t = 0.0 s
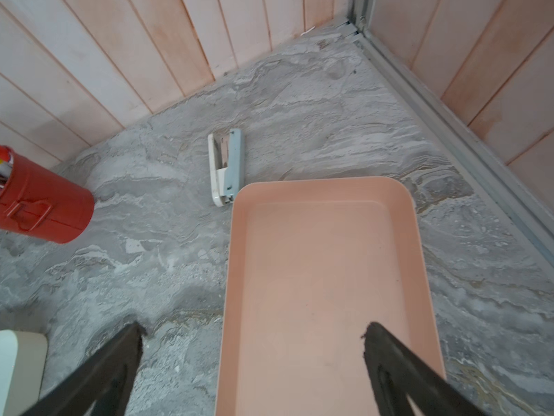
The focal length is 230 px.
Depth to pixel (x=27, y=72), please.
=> about 11.8 in
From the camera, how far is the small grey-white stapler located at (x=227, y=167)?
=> about 12.2 in
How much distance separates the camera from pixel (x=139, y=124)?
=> about 15.7 in
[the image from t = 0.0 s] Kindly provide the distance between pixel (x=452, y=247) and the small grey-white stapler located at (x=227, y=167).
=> about 10.7 in
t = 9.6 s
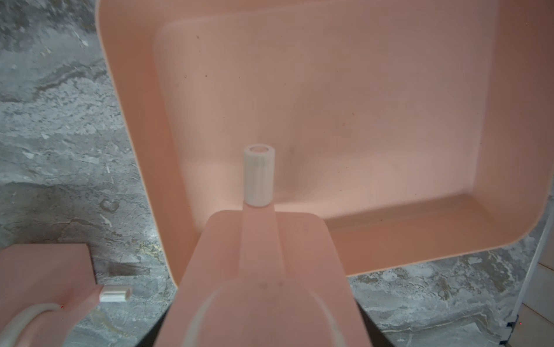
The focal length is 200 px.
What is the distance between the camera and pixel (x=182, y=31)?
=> about 5.0 in
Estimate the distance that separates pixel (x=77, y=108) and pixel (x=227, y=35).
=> about 4.6 in
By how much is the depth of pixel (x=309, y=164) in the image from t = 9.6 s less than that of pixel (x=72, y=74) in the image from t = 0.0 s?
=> 6.4 in
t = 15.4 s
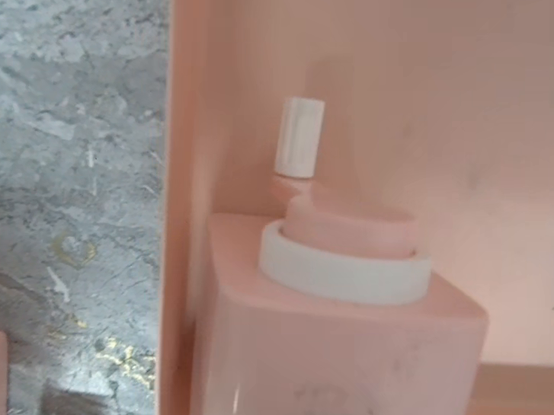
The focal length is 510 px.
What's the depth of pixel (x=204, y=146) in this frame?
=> about 6.4 in
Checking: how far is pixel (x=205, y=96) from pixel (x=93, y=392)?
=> about 4.1 in
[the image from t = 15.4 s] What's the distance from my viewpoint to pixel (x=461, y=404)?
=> about 4.1 in
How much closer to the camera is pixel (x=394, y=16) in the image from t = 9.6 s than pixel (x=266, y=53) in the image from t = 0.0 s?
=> 10.7 in
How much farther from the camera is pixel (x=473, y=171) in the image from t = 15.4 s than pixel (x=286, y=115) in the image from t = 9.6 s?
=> 1.1 in
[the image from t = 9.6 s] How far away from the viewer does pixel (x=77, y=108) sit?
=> about 5.2 in
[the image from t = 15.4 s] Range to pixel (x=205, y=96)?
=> about 6.3 in
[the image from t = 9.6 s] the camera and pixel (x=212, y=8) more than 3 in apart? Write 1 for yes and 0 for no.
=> 1
